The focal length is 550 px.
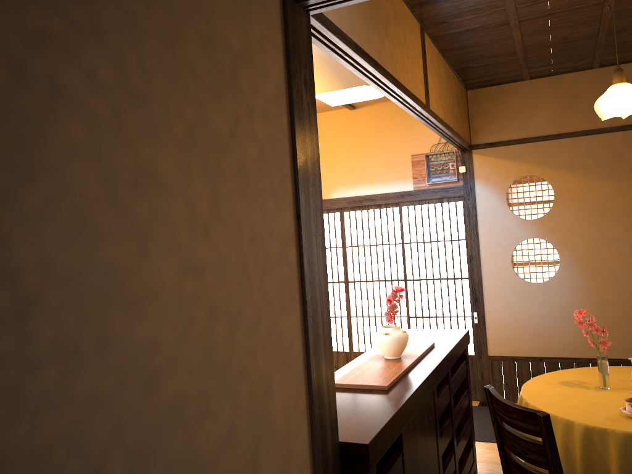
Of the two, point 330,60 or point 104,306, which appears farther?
point 330,60

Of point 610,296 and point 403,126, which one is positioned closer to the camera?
point 610,296

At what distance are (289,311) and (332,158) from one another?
444 cm

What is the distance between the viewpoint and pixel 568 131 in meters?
5.01

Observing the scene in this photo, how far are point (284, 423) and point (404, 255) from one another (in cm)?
423

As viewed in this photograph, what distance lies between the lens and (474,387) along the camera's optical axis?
5350mm

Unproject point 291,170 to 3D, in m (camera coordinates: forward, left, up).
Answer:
(1.71, 0.08, 0.16)

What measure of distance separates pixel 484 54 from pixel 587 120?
134 centimetres

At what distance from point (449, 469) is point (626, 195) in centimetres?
315

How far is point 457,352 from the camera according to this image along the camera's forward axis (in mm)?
3338

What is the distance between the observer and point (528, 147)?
5.15 metres

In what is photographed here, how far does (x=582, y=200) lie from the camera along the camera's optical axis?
195 inches

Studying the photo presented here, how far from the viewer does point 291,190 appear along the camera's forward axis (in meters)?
1.70

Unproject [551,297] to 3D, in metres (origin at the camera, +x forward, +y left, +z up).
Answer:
(5.06, -2.18, -0.70)

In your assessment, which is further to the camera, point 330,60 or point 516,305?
point 516,305

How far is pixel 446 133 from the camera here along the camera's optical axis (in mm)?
4426

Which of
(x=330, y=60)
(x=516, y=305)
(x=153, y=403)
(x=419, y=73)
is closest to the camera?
(x=153, y=403)

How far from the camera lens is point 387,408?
217 cm

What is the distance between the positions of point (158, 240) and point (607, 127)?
4842 millimetres

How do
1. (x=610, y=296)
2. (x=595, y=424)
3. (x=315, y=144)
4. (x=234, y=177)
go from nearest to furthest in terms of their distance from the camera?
(x=234, y=177) < (x=315, y=144) < (x=595, y=424) < (x=610, y=296)

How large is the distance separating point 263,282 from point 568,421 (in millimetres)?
2012

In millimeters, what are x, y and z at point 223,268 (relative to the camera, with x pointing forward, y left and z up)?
(1330, 224, -116)

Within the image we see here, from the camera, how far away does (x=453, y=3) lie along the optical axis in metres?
3.34
